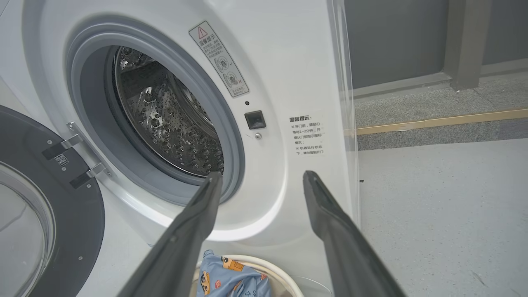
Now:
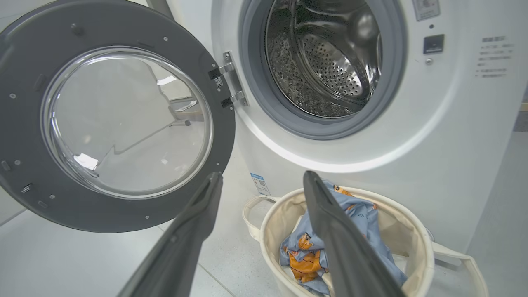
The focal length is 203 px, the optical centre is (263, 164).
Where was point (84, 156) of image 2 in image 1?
out of view
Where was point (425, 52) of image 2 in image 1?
[250, 128]
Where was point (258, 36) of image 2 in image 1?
[104, 102]
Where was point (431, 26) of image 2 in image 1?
[247, 103]
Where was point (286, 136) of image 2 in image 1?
[167, 206]
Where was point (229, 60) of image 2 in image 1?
[75, 131]
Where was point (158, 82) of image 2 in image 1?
out of view
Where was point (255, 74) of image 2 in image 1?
[110, 144]
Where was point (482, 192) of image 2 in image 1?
hidden
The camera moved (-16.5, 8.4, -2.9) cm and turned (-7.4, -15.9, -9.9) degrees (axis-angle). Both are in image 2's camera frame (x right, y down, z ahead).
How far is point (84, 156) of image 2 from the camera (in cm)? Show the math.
Match in image 1: out of view, so can't triangulate
Estimated depth ≈ 38.5 cm
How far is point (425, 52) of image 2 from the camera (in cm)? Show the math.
Match in image 1: (250, 128)
Lens distortion: too large to triangulate
Estimated depth ≈ 28.4 cm
